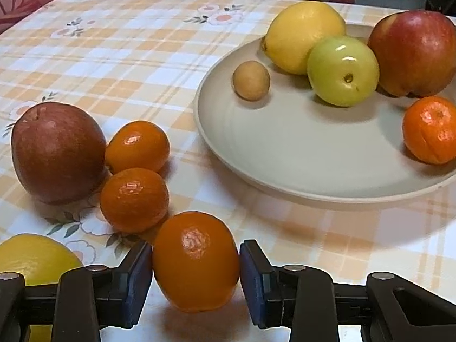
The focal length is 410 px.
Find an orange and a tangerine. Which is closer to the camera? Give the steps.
Orange: at (194, 256), depth ~ 13.9 cm
Tangerine: at (134, 198), depth ~ 20.5 cm
Depths: 13.9 < 20.5
Closer to the camera: orange
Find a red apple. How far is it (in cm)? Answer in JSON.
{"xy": [417, 46], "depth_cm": 22.0}
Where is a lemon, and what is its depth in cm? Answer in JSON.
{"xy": [41, 259], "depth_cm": 15.9}
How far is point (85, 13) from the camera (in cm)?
52.6
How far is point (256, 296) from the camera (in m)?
0.106
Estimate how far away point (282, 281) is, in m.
0.104
